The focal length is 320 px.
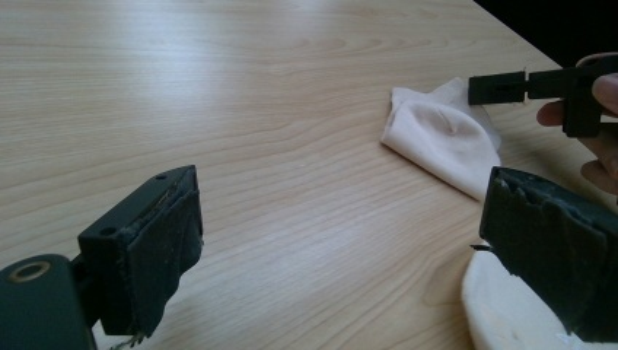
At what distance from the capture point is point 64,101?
164mm

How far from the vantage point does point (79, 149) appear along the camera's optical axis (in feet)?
0.493

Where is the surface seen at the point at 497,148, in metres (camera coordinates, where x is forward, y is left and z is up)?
(0.266, -0.159, 0.023)

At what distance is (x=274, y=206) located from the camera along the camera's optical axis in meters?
0.165

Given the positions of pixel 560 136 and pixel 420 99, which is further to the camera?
pixel 560 136

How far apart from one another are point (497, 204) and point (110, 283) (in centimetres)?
9.5

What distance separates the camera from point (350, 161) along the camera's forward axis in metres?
0.204

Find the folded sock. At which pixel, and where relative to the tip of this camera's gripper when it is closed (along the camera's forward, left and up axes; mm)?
(437,134), offset (124, -87, 38)

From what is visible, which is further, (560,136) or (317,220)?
(560,136)

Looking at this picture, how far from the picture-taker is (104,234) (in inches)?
2.40

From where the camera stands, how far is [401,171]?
0.213m

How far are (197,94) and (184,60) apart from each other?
0.034m

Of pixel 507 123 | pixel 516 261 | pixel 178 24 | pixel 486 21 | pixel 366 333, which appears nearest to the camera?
pixel 516 261

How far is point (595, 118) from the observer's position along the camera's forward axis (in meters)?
0.216

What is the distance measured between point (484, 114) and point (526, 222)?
0.232 m

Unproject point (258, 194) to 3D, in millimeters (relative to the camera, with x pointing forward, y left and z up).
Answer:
(166, 26, -10)

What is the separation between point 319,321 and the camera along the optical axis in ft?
0.447

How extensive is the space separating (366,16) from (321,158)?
242mm
